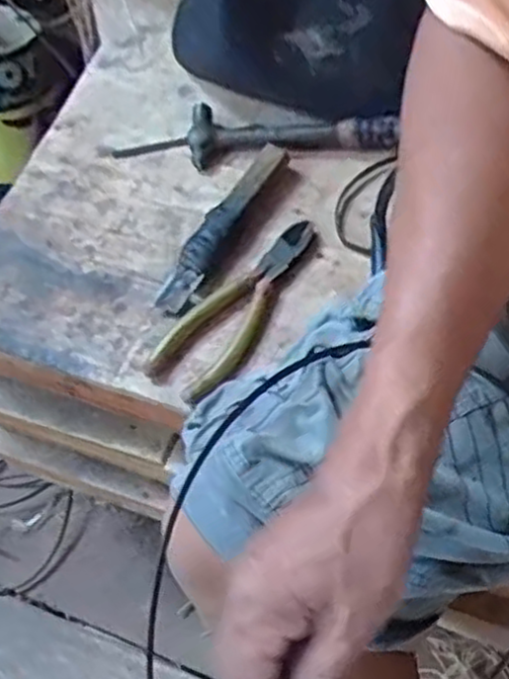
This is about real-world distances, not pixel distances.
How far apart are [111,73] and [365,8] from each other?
249 millimetres

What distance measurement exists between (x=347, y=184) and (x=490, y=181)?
0.309m

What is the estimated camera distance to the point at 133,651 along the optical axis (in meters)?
0.765

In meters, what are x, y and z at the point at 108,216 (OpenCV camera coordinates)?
(-0.110, -0.089, 0.657)

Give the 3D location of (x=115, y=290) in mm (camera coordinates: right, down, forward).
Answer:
(-103, -31, 621)

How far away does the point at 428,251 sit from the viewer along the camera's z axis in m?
0.313

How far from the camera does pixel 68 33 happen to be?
1.020 m

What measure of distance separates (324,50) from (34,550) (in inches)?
24.29

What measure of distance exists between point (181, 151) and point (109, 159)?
0.062 m

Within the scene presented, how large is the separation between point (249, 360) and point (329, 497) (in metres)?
0.293

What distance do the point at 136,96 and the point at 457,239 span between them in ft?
1.574

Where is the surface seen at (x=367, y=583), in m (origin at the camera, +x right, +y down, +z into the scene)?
(0.041, 0.091, 0.256)

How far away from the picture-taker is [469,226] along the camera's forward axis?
0.310 meters

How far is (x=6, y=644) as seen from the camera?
0.807 meters

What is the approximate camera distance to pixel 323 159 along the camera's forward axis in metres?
0.631

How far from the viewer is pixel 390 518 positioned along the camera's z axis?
0.265 m

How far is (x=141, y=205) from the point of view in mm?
661

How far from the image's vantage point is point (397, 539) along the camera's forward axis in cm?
26.4
